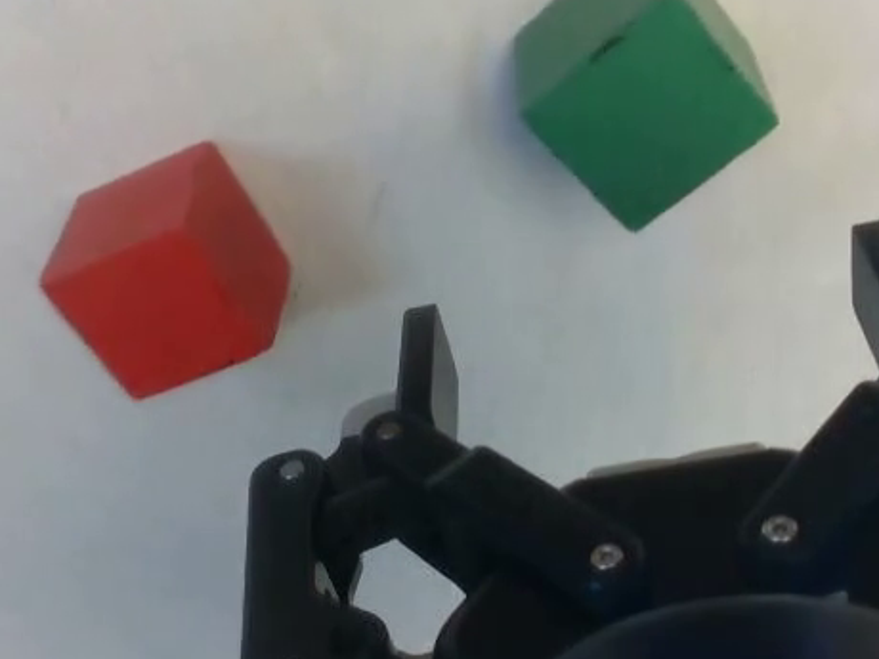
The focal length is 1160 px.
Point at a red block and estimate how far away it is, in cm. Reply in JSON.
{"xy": [169, 272], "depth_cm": 32.9}
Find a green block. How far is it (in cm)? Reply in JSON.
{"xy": [641, 86], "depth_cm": 29.1}
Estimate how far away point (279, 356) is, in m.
0.41
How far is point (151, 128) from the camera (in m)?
0.35
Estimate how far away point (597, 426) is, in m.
0.43
